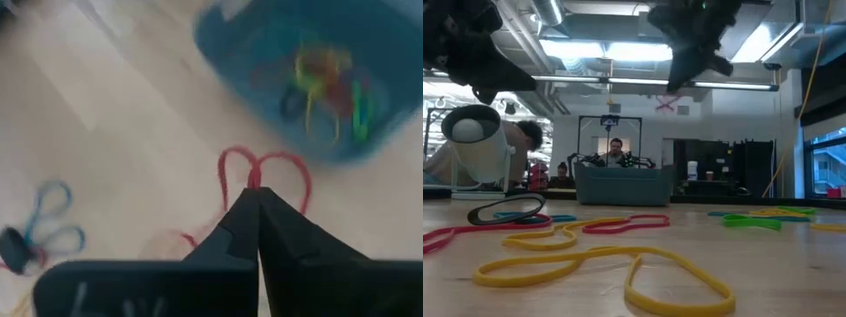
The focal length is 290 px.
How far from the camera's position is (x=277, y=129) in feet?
1.026

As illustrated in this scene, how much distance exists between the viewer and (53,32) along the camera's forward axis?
39.0cm

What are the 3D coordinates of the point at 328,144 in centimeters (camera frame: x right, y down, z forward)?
(12.2, -1.4, 29.3)

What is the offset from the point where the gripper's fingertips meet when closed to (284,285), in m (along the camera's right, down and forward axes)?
(0.003, 0.013, -0.041)

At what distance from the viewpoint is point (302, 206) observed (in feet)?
0.950

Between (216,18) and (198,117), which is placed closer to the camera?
(216,18)

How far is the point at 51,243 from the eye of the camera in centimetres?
31.9

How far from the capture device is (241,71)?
331 millimetres

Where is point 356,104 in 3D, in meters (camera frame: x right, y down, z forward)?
(0.154, -0.058, 0.296)

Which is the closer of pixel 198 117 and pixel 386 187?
pixel 386 187

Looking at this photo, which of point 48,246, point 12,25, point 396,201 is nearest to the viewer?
point 396,201

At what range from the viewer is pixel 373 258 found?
268 mm

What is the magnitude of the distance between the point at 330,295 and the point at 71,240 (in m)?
0.328

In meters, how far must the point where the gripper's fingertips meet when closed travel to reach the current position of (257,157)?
0.204

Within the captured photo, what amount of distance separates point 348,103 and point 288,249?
0.912 feet

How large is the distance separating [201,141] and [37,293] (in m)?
0.290

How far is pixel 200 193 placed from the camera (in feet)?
1.012

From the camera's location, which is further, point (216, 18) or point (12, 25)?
point (12, 25)

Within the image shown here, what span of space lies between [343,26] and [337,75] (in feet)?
0.167

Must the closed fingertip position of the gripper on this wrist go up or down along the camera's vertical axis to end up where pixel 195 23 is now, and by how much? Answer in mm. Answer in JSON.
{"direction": "up", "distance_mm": 146}

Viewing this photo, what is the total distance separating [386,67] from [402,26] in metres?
0.047

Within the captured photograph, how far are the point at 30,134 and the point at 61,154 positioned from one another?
0.053 meters

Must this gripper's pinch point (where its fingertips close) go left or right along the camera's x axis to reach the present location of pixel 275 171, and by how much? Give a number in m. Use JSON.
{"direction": "right", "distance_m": 0.054}

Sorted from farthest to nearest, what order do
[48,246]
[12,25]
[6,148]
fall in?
[12,25] > [6,148] > [48,246]

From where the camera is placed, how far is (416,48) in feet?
0.812

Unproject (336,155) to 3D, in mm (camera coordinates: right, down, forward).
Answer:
(129, -3, 289)

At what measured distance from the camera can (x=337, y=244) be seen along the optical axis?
6.4cm
